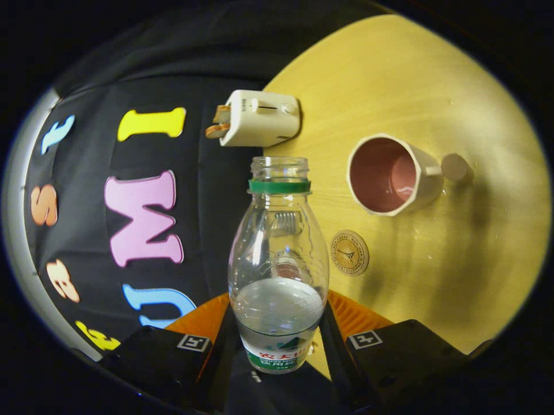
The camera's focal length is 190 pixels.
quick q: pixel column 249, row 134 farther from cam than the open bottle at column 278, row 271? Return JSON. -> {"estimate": true}
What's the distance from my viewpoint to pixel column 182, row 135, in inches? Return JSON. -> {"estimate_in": 24.4}
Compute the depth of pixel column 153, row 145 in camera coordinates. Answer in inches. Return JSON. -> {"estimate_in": 22.6}
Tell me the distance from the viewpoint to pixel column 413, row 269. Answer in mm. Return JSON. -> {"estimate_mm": 200}
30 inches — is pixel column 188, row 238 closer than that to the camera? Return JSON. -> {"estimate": true}
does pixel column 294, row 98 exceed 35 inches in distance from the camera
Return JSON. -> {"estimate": false}
